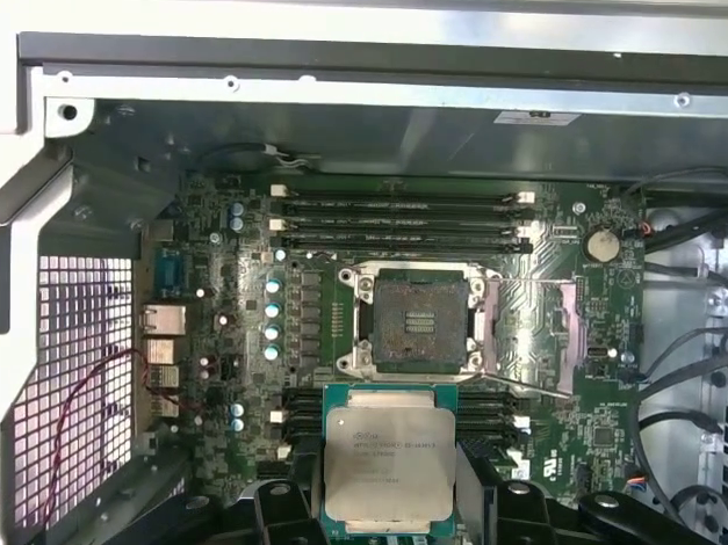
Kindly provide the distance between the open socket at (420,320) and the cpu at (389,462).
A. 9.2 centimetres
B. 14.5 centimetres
B
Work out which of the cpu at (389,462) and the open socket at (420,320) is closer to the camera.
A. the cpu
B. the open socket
A
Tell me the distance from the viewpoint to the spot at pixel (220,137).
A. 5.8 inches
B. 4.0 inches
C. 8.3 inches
C
